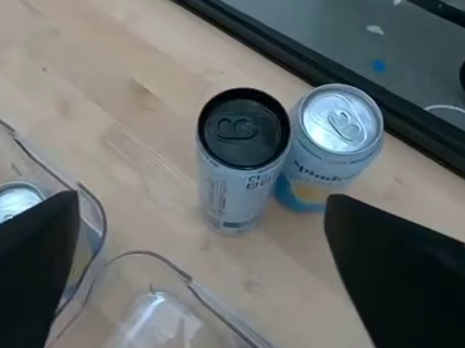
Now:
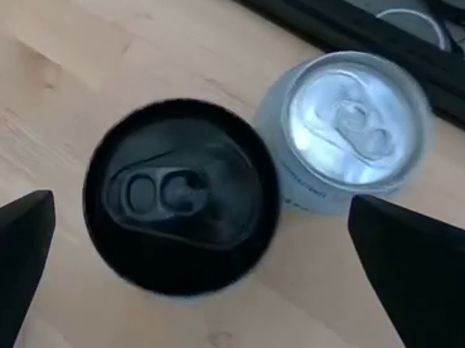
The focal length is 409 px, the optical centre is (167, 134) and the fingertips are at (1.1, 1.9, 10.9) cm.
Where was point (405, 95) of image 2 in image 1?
[372, 110]
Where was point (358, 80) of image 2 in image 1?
[345, 100]
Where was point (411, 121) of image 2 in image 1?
[374, 124]
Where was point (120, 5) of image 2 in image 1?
[203, 64]
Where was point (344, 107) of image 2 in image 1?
[335, 112]
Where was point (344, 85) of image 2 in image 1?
[337, 101]
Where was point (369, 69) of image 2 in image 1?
[353, 96]
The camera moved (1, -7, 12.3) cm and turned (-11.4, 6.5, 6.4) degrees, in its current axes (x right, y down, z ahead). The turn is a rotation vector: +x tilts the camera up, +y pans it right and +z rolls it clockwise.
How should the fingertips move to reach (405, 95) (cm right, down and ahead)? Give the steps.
In image 1: (372, 110)
Lens distortion: small
Corrected for the turn = (372, 110) rotated by (11.4, -6.5, -6.4) degrees = (315, 9)
Parallax in x = 315 - 405 = -90 px
Pixels from centre = 315 - 167 = 148 px
Depth = (focal length * move right - pixels from centre * move ahead) / parallax = (409 * 1 - 148 * 12.3) / (-90) = (409 - 1820.4) / (-90) = -1411.4 / (-90) = 15.7 cm
Right of the camera = (x - centre x) * depth / focal length = (405 - 167) * 15.7 / 409 = 9.1 cm
Down from the camera = (y - centre y) * depth / focal length = (95 - 134) * 15.7 / 409 = -1.5 cm
Offset = (right, down, depth) - fingertips = (9.1, -1.5, 15.7) - (1.1, 1.9, 10.9) = (8.0, -3.4, 4.8) cm
Between the fingers? no
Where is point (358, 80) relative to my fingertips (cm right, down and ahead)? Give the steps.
In image 1: (345, 100)
Lens distortion: small
Corrected for the turn = (345, 100) rotated by (11.4, -6.5, -6.4) degrees = (289, 1)
Parallax in y = 1 - 80 = -79 px
Pixels from centre = 1 - 134 = -133 px
Depth = (focal length * move down - pixels from centre * move ahead) / parallax = (409 * (-7) - (-133) * 12.3) / (-79) = (-2863 - (-1635.9)) / (-79) = -1227.1 / (-79) = 15.5 cm
Right of the camera = (x - centre x) * depth / focal length = (358 - 167) * 15.5 / 409 = 7.2 cm
Down from the camera = (y - centre y) * depth / focal length = (80 - 134) * 15.5 / 409 = -2.0 cm
Offset = (right, down, depth) - fingertips = (7.2, -2.0, 15.5) - (1.1, 1.9, 10.9) = (6.1, -3.9, 4.6) cm
Between the fingers? no
